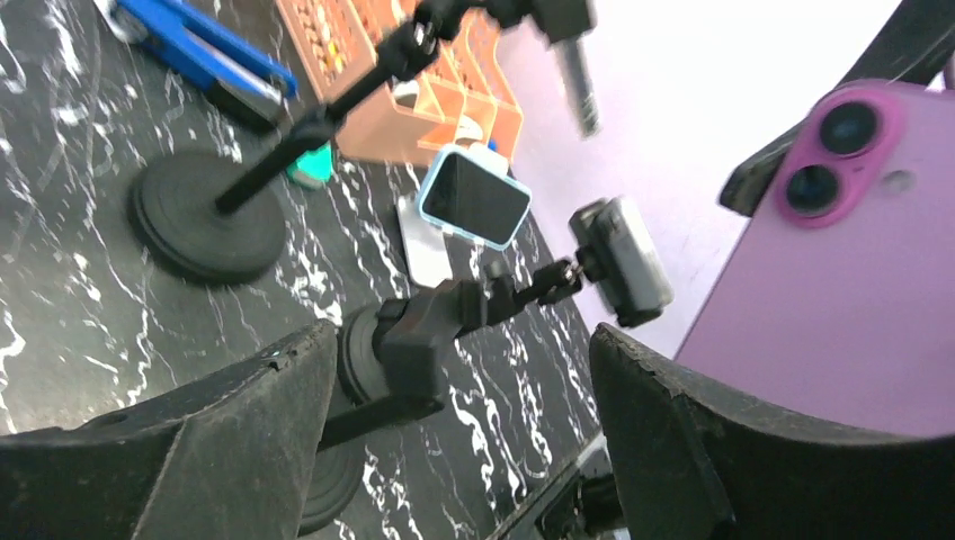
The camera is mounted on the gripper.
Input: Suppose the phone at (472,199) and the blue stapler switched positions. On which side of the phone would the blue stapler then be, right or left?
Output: right
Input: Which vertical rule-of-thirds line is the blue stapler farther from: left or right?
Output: right
